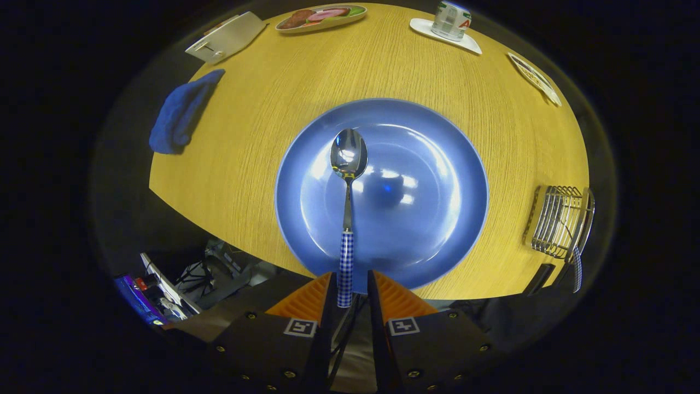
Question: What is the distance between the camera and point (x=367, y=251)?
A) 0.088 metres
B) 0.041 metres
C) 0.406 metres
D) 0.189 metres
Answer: D

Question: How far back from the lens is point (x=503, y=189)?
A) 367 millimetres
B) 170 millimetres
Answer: B

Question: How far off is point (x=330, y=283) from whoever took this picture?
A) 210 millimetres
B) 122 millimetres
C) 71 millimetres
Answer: B

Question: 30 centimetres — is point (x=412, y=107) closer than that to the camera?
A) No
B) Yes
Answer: B

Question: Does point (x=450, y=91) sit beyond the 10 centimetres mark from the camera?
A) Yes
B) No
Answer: A

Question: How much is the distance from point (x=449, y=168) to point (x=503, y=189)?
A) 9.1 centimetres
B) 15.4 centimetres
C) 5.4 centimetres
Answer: A

